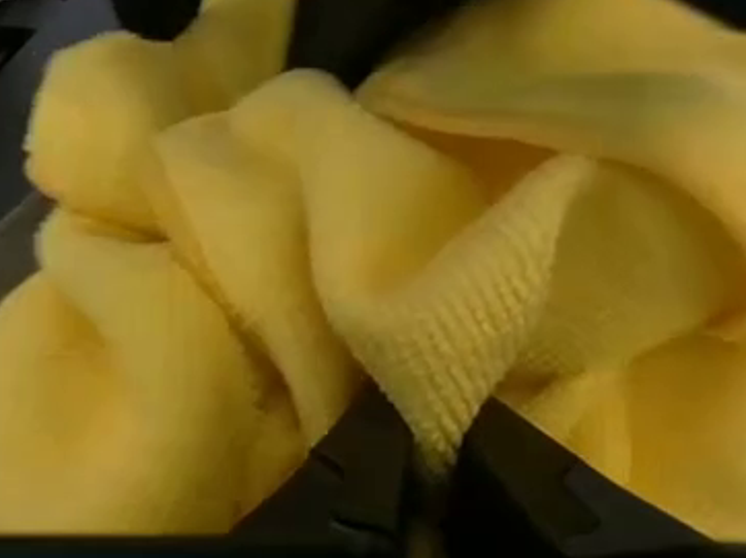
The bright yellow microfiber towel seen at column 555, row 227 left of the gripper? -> No
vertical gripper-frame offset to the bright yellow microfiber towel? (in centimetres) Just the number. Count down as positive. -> -2.9
